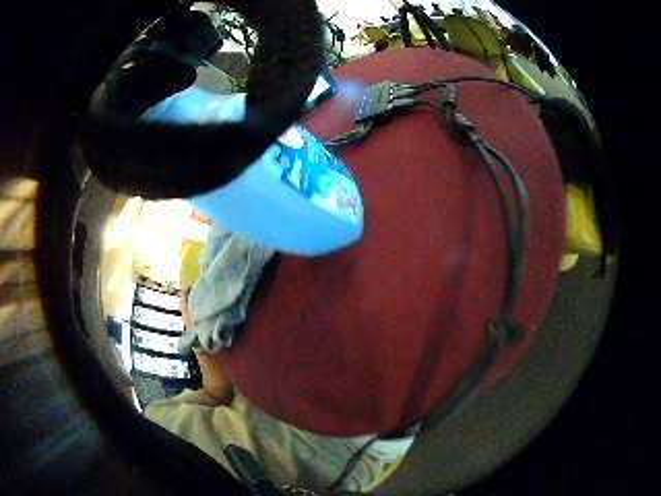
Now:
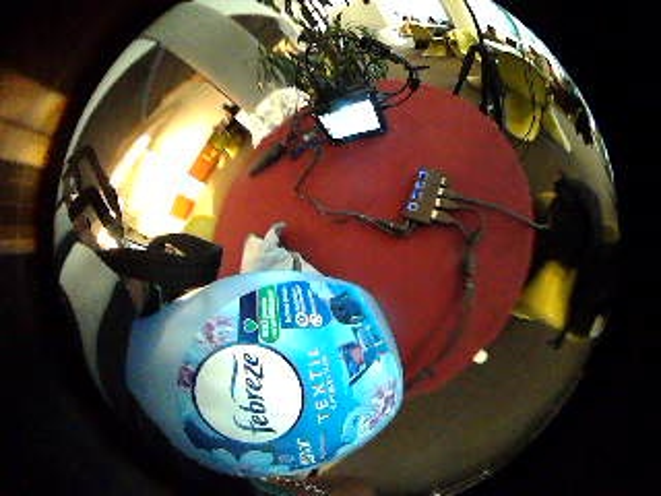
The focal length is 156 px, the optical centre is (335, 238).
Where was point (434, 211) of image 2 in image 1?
[390, 104]
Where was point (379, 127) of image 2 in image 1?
[328, 86]
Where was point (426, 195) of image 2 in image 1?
[375, 97]
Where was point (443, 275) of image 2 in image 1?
[438, 156]
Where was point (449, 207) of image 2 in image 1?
[404, 94]
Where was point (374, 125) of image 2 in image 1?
[325, 87]
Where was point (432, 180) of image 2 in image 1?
[380, 89]
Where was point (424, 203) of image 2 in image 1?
[376, 100]
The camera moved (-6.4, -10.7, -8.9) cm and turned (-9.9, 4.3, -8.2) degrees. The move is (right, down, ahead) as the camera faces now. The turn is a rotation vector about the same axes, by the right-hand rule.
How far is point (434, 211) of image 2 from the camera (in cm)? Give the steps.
Match in image 1: (390, 104)
Lens distortion: too large to triangulate
Depth ≈ 18.0 cm
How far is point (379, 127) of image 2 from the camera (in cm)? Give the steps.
Match in image 1: (328, 86)
Lens distortion: too large to triangulate
Depth ≈ 25.9 cm
